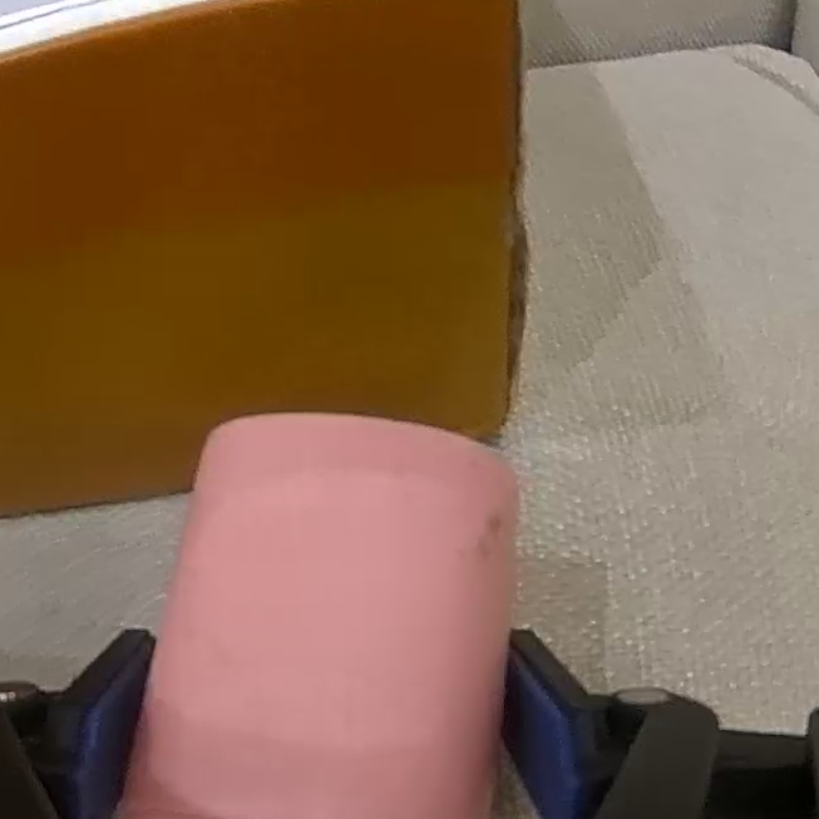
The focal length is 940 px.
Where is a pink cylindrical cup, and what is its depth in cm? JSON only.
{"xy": [326, 684], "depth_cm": 10.4}
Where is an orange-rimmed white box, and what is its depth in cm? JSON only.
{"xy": [47, 102], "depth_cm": 10.8}
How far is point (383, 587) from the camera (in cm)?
10.9
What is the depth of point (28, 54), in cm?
10.2
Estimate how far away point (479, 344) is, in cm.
16.1
